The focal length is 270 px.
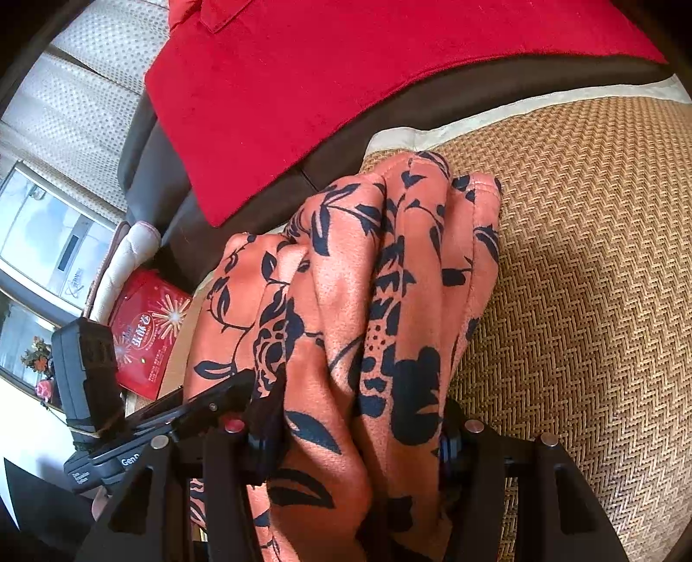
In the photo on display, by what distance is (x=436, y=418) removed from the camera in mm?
64

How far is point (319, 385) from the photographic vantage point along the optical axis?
2.93 inches

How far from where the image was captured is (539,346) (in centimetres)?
11.4

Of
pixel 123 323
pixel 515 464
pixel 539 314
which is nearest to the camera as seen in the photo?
pixel 515 464

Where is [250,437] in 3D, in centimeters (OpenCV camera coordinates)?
(-2.8, 4.0, 6.7)

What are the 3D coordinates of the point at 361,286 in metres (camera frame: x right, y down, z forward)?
(0.005, -0.004, 0.080)

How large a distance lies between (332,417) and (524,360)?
0.368 ft

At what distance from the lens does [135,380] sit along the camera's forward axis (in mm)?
464

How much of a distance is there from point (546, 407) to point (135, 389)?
72.7cm

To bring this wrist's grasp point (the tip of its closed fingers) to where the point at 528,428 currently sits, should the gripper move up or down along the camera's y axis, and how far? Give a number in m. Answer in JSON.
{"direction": "down", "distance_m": 0.030}

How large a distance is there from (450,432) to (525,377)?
3.16 inches

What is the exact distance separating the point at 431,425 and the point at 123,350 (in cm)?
67.1

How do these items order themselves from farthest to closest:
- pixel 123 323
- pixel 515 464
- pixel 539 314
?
pixel 123 323 > pixel 539 314 > pixel 515 464

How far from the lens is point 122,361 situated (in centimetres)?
44.3

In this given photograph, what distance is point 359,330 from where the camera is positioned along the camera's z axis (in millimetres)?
79

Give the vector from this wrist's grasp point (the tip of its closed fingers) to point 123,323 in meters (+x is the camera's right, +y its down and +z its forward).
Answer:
(-0.520, 0.019, 0.332)

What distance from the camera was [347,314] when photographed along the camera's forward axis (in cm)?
7.9

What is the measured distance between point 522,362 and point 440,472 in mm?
91

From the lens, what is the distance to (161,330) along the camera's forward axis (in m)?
0.539

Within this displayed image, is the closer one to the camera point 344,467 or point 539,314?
point 344,467

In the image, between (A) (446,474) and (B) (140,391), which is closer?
(A) (446,474)

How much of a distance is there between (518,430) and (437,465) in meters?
0.079

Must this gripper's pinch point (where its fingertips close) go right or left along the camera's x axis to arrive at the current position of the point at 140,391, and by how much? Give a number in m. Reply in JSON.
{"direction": "left", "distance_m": 0.497}

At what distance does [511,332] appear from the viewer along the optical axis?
0.129 m

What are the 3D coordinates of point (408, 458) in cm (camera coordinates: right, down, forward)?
(1.8, 4.4, 6.1)

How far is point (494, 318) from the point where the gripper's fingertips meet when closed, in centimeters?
9.2

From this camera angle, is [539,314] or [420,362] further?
[539,314]
